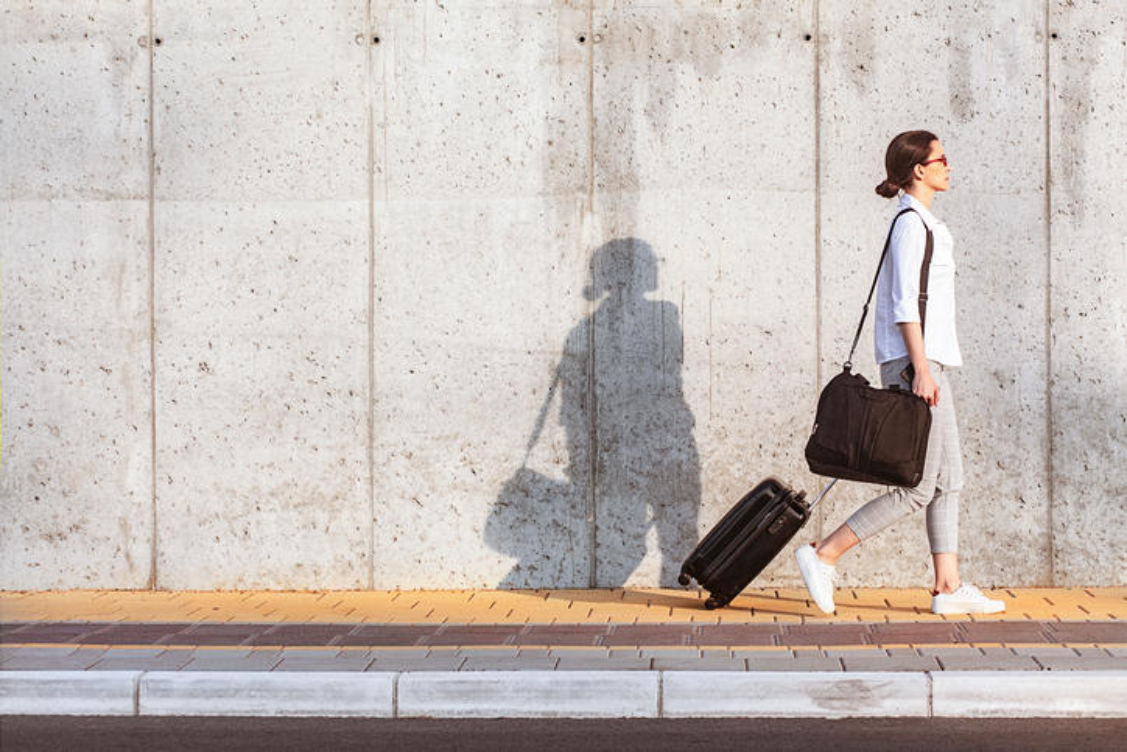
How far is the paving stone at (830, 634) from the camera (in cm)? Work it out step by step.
Endpoints: (780, 635), (869, 634)
Actual span ≈ 36.4 cm
Span in the image = √((869 − 780)² + (635 − 634)²) = 89 px
Focal length ≈ 1640 px
Distance from the camera = focal length × actual span ÷ span in the image = 1640 × 36.4 ÷ 89 = 670.7 cm
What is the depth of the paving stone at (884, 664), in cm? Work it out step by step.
Endpoints: (842, 664), (936, 664)
Actual span ≈ 33.9 cm
Span in the image = 936 − 842 = 94 px
Distance from the camera = focal length × actual span ÷ span in the image = 1640 × 33.9 ÷ 94 = 591.4 cm
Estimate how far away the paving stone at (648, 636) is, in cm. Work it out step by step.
Endpoints: (603, 635), (694, 635)
Actual span ≈ 37.4 cm
Span in the image = 694 − 603 = 91 px
Distance from the camera = focal length × actual span ÷ span in the image = 1640 × 37.4 ÷ 91 = 674.0 cm
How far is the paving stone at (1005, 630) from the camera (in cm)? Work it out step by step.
Endpoints: (963, 631), (1045, 632)
Actual span ≈ 33.8 cm
Span in the image = √((1045 − 963)² + (632 − 631)²) = 82 px
Distance from the camera = focal length × actual span ÷ span in the image = 1640 × 33.8 ÷ 82 = 676.0 cm
